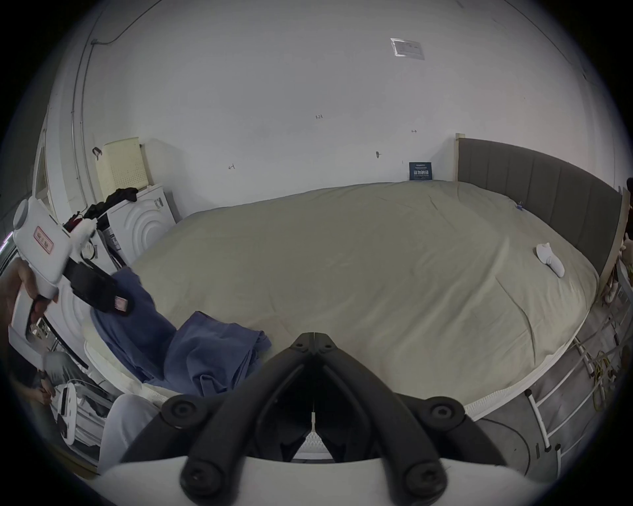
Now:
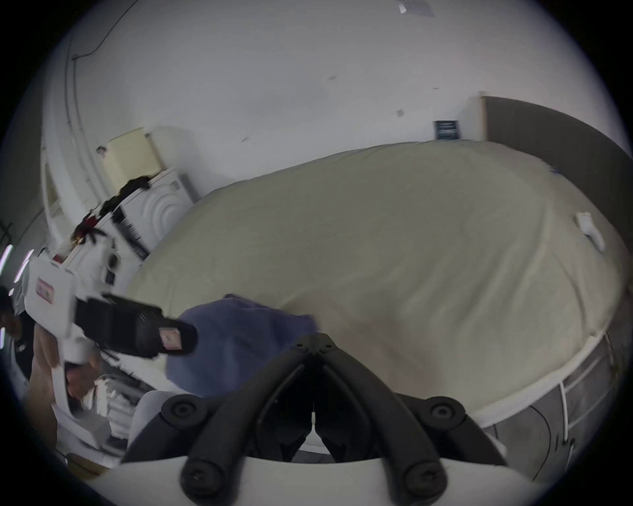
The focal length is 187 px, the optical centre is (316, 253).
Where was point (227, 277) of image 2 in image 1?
[202, 298]
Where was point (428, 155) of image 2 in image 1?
[397, 196]
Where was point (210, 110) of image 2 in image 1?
[203, 133]
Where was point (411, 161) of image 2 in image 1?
[380, 202]
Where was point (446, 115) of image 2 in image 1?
[422, 157]
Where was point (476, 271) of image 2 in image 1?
[423, 303]
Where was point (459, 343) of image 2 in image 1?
[400, 363]
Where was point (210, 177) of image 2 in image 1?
[193, 199]
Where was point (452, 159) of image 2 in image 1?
[419, 200]
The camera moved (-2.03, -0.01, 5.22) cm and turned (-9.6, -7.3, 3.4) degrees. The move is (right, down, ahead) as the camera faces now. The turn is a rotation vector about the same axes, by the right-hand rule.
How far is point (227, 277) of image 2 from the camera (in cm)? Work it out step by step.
Same point in image 1: (202, 298)
Lens distortion: too large to triangulate
Depth: about 37.9 cm
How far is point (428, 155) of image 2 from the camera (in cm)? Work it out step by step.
Same point in image 1: (397, 196)
Lens distortion: too large to triangulate
Depth: about 61.6 cm
